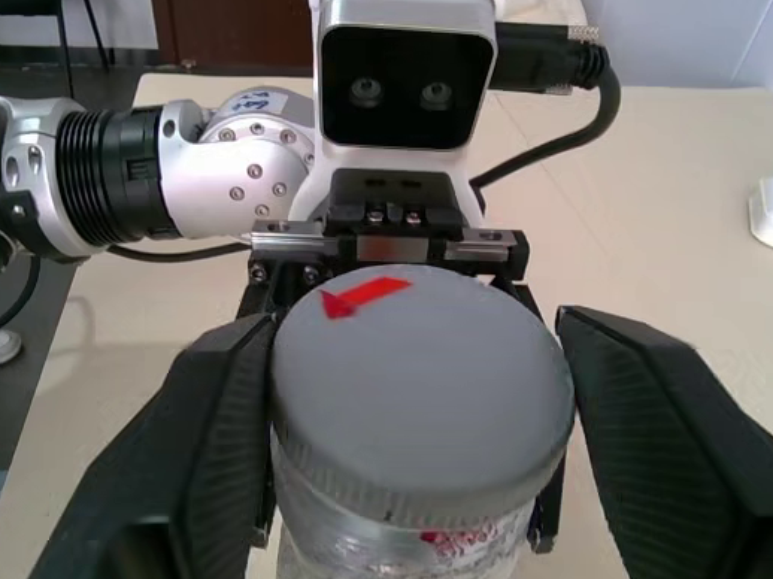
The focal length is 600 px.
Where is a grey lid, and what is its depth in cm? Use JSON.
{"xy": [424, 405], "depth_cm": 8.7}
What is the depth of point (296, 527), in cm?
9.3
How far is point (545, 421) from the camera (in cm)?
8.7
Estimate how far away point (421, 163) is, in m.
0.168
